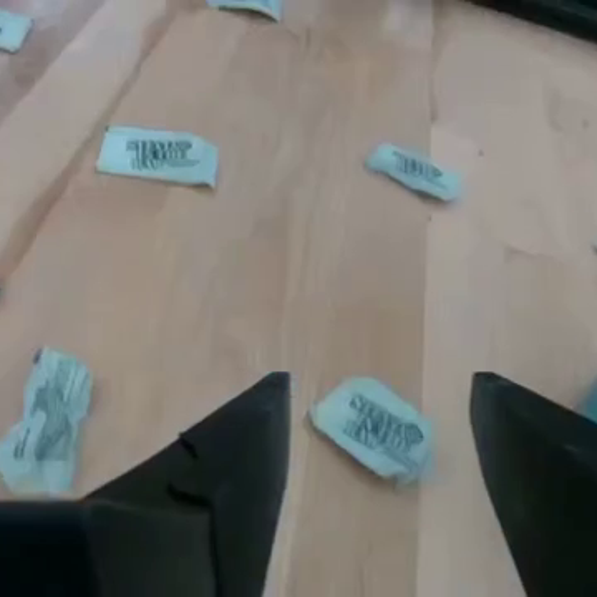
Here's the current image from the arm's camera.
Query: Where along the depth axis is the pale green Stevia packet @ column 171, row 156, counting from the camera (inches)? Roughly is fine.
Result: 11 in
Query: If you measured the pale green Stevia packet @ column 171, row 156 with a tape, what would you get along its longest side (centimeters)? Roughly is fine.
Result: 6 cm
